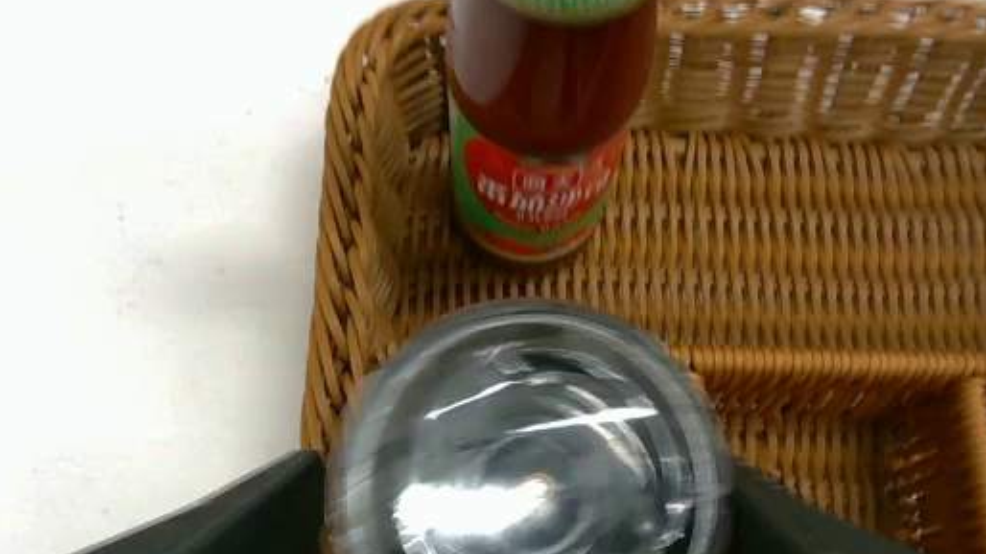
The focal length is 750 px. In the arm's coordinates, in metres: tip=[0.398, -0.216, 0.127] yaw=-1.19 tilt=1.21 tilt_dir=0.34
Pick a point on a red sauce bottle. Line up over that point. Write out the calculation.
Red sauce bottle: at (553, 16)
Going straight down, the gripper lands at: (508, 469)
Offset right in the image ~ 0.007 m
Offset up in the image ~ 0.087 m
Image right, in the arm's axes = (cos(yaw), sin(yaw)) = (cos(-1.19), sin(-1.19)) = (0.372, -0.928)
Image up, in the arm's axes = (-sin(yaw), cos(yaw)) = (0.928, 0.372)
Move = offset right * image right + offset up * image up = 0.007 * (0.372, -0.928) + 0.087 * (0.928, 0.372) = (0.083, 0.026) m
Target = tip + move = (0.398, -0.216) + (0.083, 0.026) = (0.481, -0.190) m
Distance to move = sqrt(0.083**2 + 0.026**2) = 0.087 m
Lined up before moving (within 0.02 m)? 0.087 >= 0.02, so no
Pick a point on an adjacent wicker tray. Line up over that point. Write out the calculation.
Adjacent wicker tray: at (885, 211)
Going straight down, the gripper lands at: (508, 469)
Offset right in the image ~ 0.149 m
Offset up in the image ~ 0.122 m
Image right, in the arm's axes = (cos(yaw), sin(yaw)) = (cos(-1.19), sin(-1.19)) = (0.372, -0.928)
Image up, in the arm's axes = (-sin(yaw), cos(yaw)) = (0.928, 0.372)
Move = offset right * image right + offset up * image up = 0.149 * (0.372, -0.928) + 0.122 * (0.928, 0.372) = (0.169, -0.093) m
Target = tip + move = (0.398, -0.216) + (0.169, -0.093) = (0.567, -0.309) m
Distance to move = sqrt(0.169**2 + (-0.093)**2) = 0.193 m
Lined up before moving (within 0.02 m)? 0.193 >= 0.02, so no
